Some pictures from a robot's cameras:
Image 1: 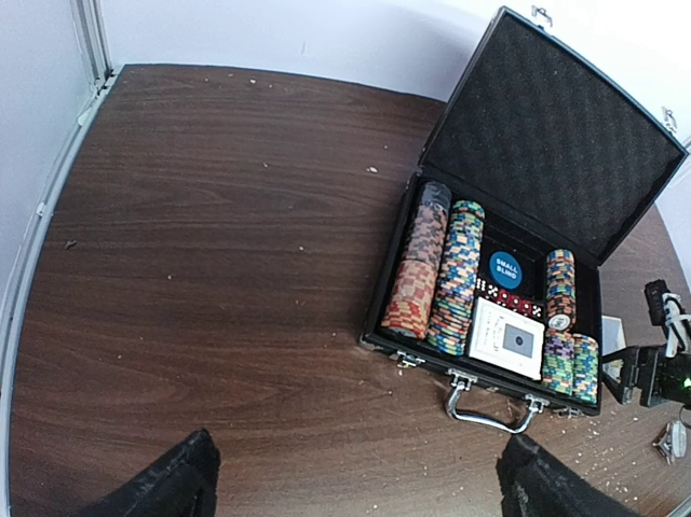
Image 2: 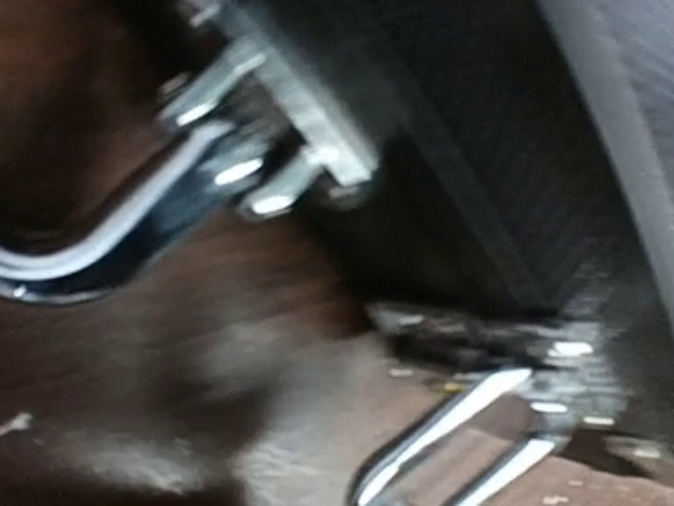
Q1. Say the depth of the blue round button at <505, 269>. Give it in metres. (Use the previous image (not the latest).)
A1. 0.405 meters

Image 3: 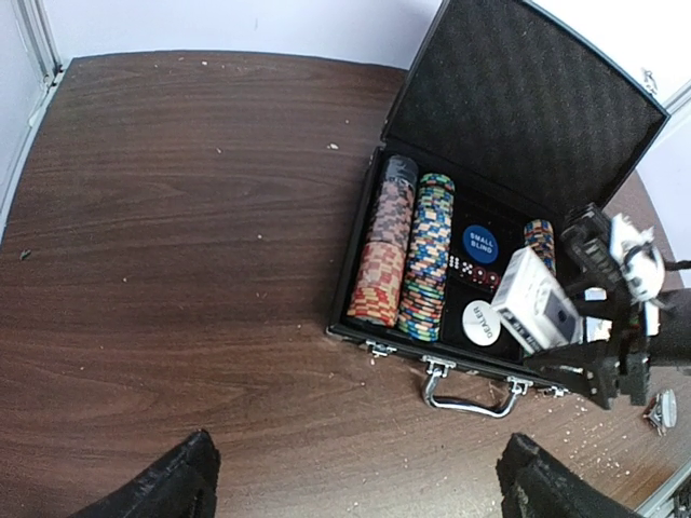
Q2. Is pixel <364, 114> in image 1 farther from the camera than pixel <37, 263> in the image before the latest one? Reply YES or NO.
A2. YES

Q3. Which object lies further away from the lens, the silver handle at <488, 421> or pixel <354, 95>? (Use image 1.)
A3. pixel <354, 95>

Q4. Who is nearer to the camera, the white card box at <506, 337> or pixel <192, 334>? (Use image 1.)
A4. pixel <192, 334>

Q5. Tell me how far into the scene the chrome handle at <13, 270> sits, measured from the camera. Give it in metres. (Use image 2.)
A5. 0.065 meters

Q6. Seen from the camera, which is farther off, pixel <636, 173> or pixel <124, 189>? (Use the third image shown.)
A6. pixel <636, 173>

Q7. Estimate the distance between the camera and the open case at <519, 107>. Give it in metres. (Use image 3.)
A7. 0.334 meters

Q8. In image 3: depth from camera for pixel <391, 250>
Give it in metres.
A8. 0.309 meters

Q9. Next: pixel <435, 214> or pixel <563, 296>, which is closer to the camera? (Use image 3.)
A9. pixel <563, 296>

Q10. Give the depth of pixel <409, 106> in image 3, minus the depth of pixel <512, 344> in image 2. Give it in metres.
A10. 0.258 meters

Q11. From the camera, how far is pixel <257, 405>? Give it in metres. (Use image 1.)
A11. 0.281 meters

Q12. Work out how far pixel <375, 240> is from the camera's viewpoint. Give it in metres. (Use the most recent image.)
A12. 0.314 meters

